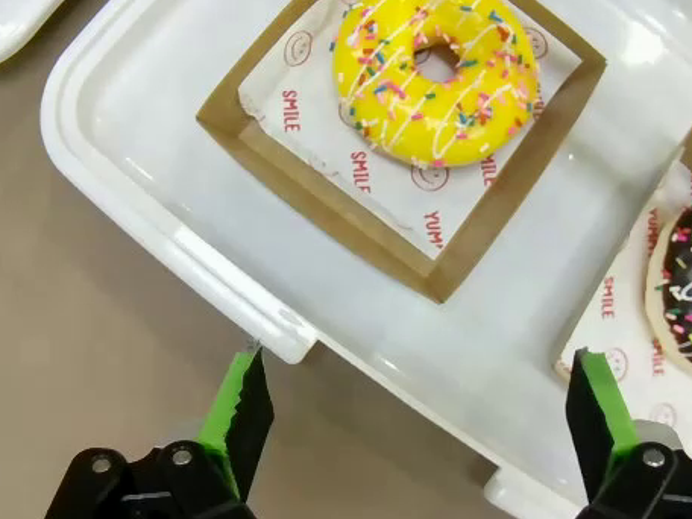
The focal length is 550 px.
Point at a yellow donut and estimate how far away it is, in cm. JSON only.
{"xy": [425, 122], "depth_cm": 22.5}
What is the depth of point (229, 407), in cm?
11.1
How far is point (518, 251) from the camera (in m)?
0.25
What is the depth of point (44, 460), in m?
0.22
